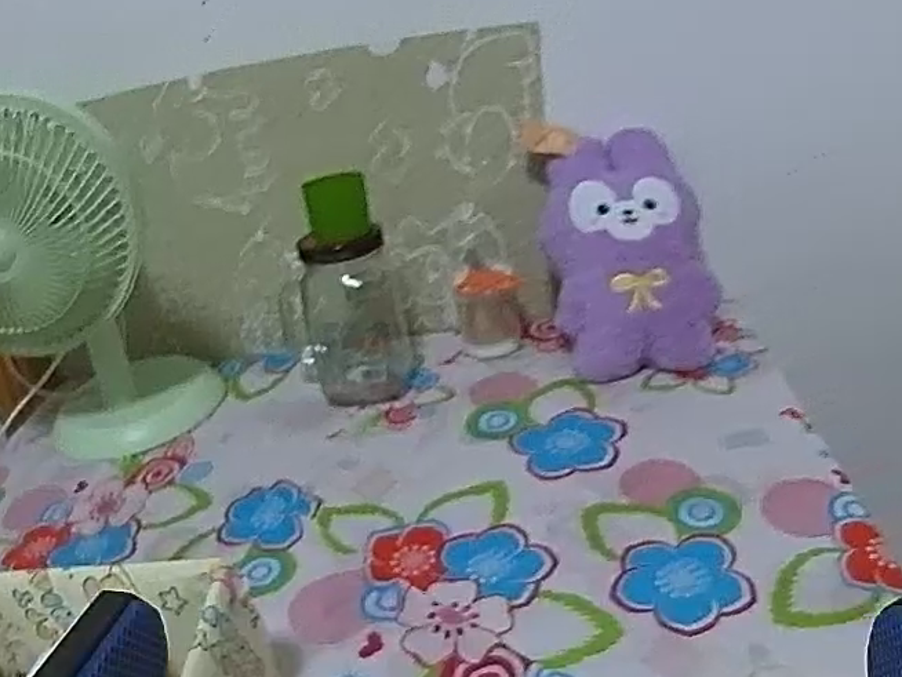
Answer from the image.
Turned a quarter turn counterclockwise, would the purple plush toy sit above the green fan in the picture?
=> yes
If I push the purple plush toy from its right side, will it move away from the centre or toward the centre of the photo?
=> toward the centre
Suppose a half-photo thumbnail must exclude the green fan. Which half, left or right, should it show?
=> right
